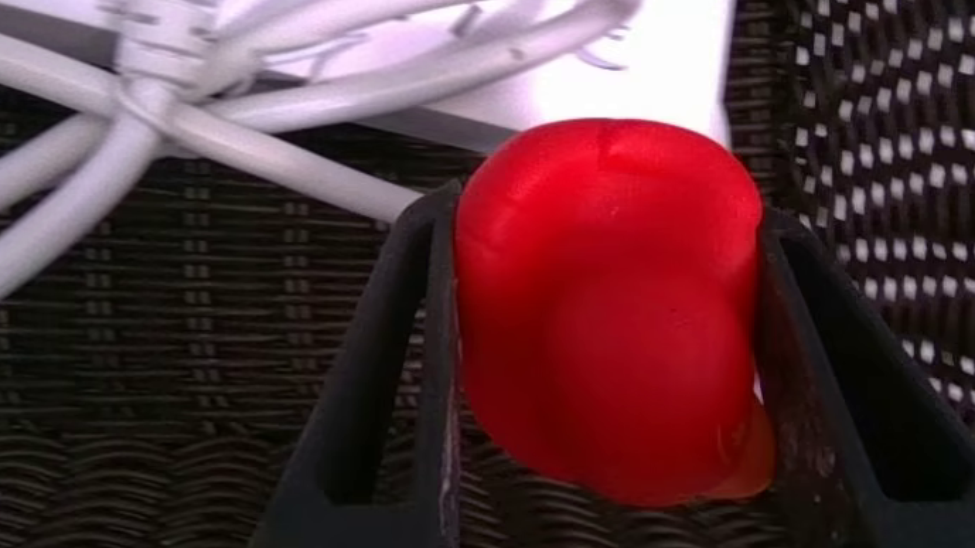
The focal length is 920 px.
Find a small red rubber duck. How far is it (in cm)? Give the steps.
Pixel: (613, 323)
Edges: (600, 120), (622, 503)
Size in the image = √((622 − 600)² + (503 − 120)²) = 384 px
Physical size ≈ 5.2 cm
Depth = focal length × physical size ÷ size in the image = 920 × 5.2 ÷ 384 = 12.5 cm
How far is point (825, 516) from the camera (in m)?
0.10
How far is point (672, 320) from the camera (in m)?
0.11
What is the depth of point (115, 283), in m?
0.20
